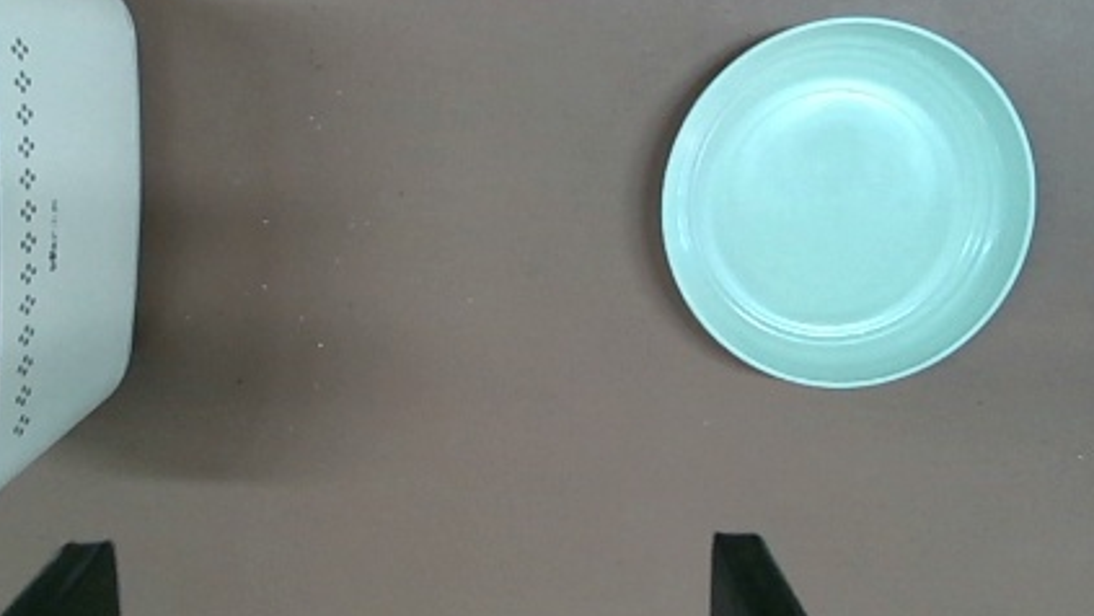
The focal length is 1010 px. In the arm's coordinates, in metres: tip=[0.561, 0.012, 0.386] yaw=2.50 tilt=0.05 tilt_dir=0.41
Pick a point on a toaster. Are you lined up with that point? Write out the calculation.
Toaster: at (40, 252)
Spot straight below the gripper: (483, 202)
Gap right in the picture ≈ -0.183 m
Gap up in the picture ≈ 0.003 m
Picture right, in the arm's axes = (cos(yaw), sin(yaw)) = (cos(2.50), sin(2.50)) = (-0.801, 0.598)
Picture up, in the arm's axes = (-sin(yaw), cos(yaw)) = (-0.598, -0.801)
Move = gap right × picture right + gap up × picture up = -0.183 × (-0.801, 0.598) + 0.003 × (-0.598, -0.801) = (0.145, -0.112) m
New position = tip + move = (0.561, 0.012) + (0.145, -0.112) = (0.706, -0.100) m
Length of the move = √(0.145² + (-0.112)²) = 0.183 m
Lined up (within 0.02 m)? 0.183 ≥ 0.02, so no
